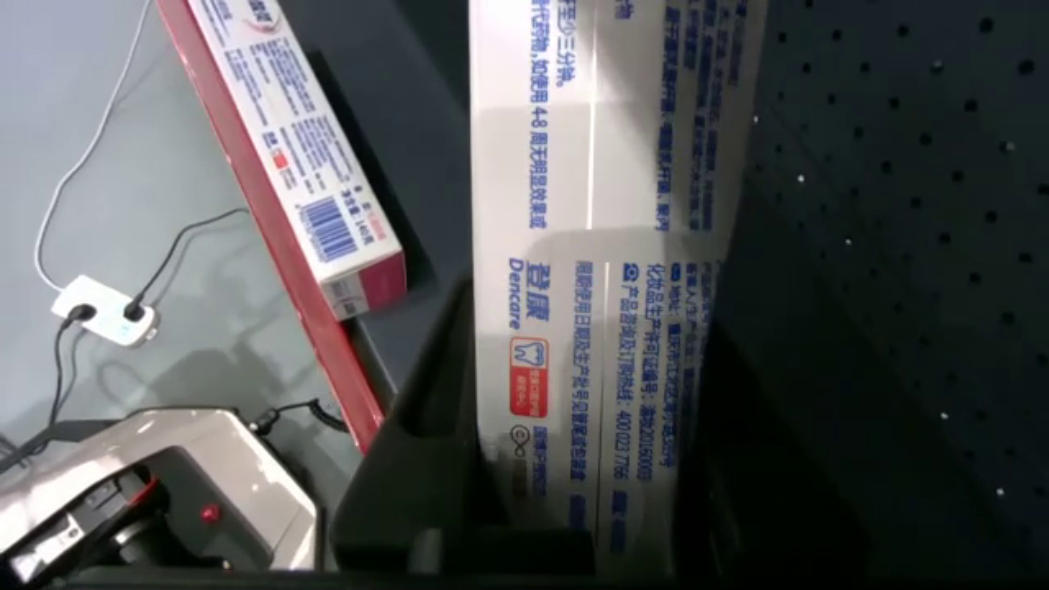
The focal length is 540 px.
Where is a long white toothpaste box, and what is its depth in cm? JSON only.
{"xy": [336, 218], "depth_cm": 26.7}
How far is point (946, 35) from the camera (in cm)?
24.6
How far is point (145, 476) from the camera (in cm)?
82.3
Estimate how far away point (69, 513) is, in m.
0.788
